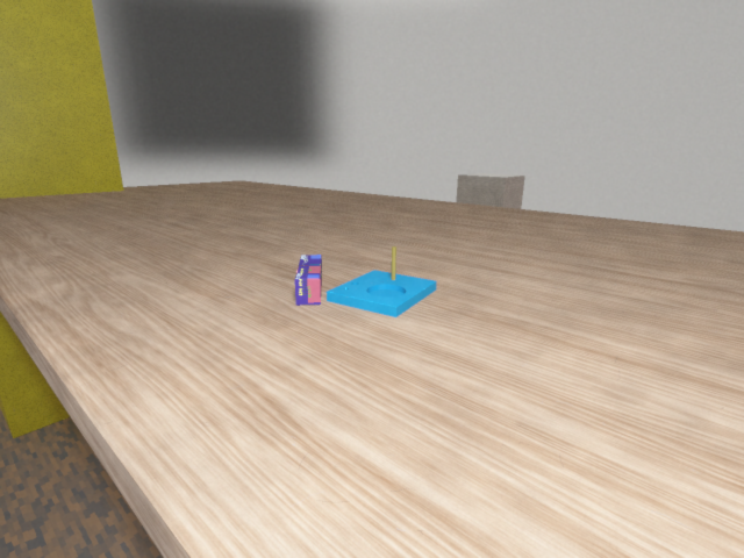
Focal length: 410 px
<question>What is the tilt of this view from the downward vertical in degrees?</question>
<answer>73 deg</answer>
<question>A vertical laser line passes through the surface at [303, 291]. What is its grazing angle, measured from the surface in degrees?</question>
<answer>0 deg</answer>
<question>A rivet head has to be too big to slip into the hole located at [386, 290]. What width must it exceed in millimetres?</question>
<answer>36 millimetres</answer>
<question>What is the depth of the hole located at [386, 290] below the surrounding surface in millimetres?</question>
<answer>5 millimetres</answer>
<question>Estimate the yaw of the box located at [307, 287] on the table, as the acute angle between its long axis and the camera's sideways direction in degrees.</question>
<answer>84 deg</answer>
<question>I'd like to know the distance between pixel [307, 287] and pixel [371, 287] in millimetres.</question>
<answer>61 millimetres</answer>
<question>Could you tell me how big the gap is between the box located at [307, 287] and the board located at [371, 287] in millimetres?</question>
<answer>5 millimetres</answer>
